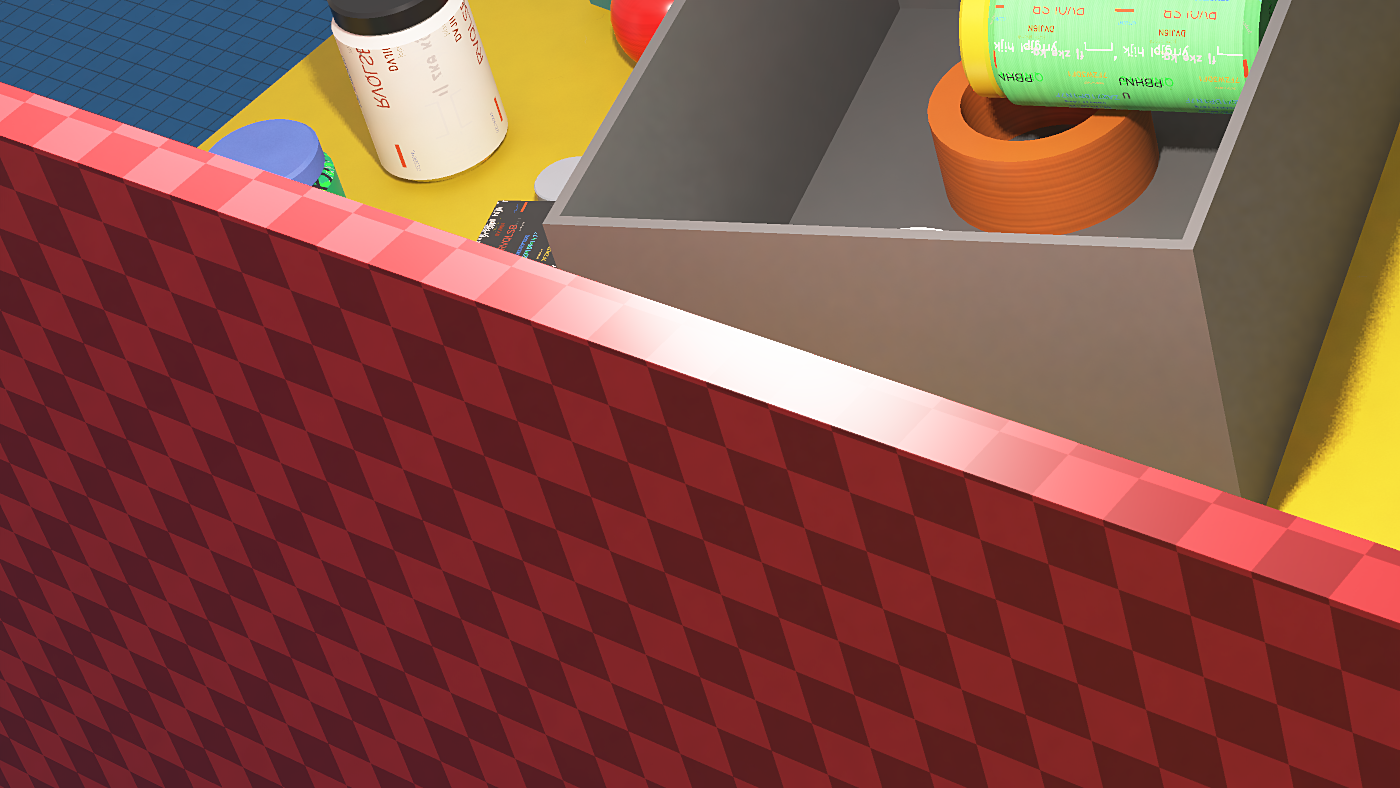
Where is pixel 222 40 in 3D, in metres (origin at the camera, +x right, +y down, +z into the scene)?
(-0.462, -0.342, 3.515)

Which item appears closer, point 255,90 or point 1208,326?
point 1208,326

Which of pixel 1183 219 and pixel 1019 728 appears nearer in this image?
pixel 1019 728

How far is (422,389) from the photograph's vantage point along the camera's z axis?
1031 millimetres

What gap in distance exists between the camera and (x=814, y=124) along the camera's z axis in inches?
74.05

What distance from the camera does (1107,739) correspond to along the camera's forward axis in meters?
0.91

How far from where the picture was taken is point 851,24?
6.298 ft

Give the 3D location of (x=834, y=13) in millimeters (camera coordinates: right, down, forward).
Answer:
(70, -199, 1897)

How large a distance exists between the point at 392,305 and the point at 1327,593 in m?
0.31

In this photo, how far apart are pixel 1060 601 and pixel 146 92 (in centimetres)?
268.2

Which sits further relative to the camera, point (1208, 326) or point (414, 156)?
point (414, 156)

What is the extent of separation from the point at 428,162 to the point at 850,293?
43.5 centimetres

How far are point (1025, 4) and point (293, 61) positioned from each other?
1.80m

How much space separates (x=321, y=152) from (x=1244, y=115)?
506mm

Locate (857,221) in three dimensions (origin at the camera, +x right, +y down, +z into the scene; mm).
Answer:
(80, -88, 1845)

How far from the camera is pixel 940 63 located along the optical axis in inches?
76.12

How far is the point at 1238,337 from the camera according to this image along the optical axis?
156.3 centimetres

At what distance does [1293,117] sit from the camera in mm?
1625

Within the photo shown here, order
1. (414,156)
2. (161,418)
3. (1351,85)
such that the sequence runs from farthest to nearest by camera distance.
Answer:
(414,156)
(1351,85)
(161,418)

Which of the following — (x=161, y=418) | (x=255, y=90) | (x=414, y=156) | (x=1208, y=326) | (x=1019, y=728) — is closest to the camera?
(x=1019, y=728)

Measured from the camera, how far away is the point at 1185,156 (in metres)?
1.82

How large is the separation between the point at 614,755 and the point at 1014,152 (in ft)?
2.41

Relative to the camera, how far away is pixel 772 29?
182.5 centimetres
